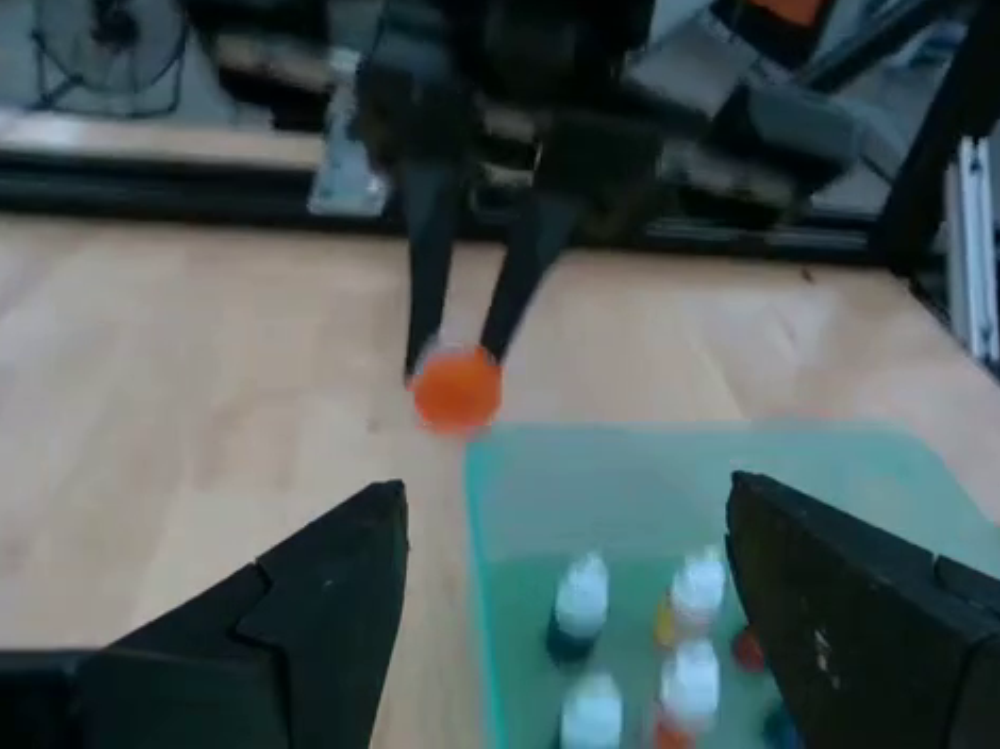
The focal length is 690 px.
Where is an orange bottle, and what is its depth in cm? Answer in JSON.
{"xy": [456, 388], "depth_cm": 15.8}
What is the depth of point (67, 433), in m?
0.318
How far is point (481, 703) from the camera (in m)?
0.242
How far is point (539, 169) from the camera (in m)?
0.178
